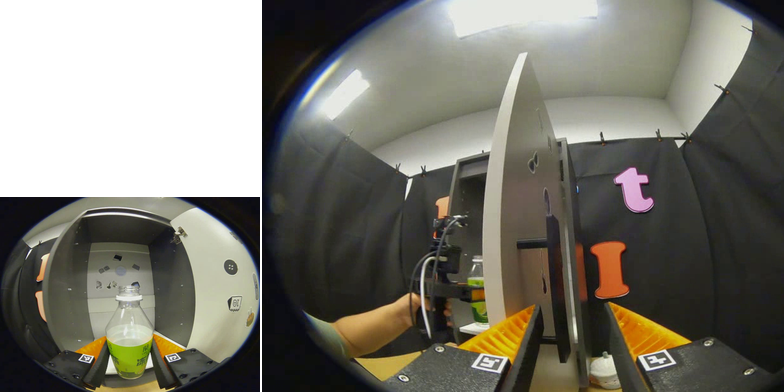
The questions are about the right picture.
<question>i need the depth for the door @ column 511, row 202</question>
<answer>~13.9 cm</answer>
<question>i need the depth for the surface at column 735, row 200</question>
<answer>~38.2 cm</answer>
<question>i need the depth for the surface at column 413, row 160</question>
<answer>~194.7 cm</answer>
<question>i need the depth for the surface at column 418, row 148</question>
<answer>~202.0 cm</answer>
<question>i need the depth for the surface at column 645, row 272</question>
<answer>~52.8 cm</answer>
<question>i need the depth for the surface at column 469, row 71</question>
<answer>~151.6 cm</answer>
